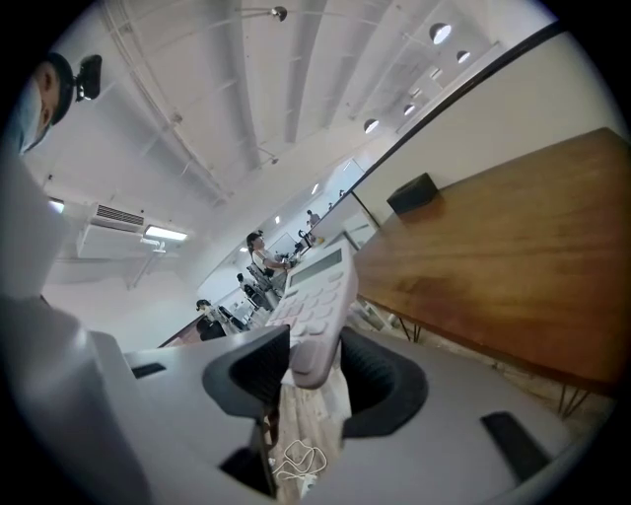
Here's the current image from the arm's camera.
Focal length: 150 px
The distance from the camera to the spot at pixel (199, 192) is 2.78 meters.
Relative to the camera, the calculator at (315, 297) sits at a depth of 0.13 meters.
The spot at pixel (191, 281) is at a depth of 3.62 meters.
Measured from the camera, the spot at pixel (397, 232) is 0.54 meters away.
